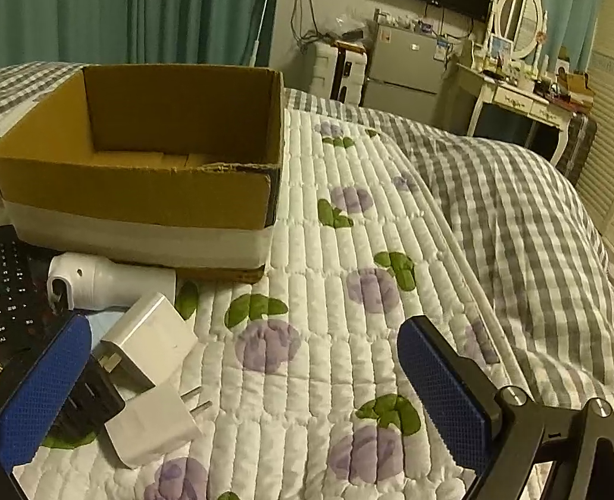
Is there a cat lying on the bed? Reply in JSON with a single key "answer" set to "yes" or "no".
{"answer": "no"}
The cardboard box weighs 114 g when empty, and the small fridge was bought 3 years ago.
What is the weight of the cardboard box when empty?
The cardboard box weighs 114 g when empty.
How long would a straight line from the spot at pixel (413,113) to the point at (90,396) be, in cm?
192.8
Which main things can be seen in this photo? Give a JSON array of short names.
["cardboard box", "white chargers", "white cylindrical object", "black object with keys", "floral quilted mat", "checked bedding", "small fridge", "suitcase", "dressing table", "mirror", "curtains", "gripper fingers"]
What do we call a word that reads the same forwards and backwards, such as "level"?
A palindrome
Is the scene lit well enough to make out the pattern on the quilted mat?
Yes, the light is good enough to see the mat's pattern clearly.
